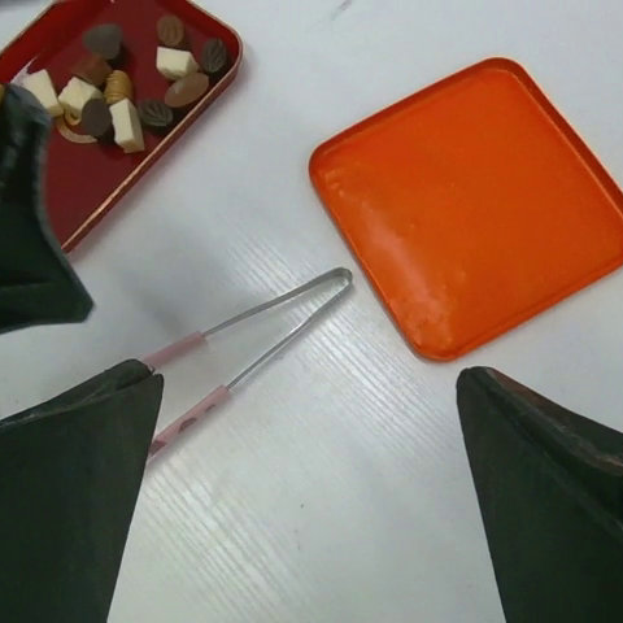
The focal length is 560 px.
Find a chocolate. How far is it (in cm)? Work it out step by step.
Position in the image: (188, 90)
Endpoints: (171, 105), (202, 74)
Span in pixels = sqrt((202 - 171)^2 + (105 - 74)^2) = 44 px
True span ≈ 3.4 cm
Depth = focal length * true span / span in pixels = 560 * 3.4 / 44 = 43.3 cm
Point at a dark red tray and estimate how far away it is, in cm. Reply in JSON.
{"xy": [92, 171], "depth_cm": 43.2}
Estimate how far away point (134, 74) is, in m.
0.452
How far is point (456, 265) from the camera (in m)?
0.392
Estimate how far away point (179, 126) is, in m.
0.422
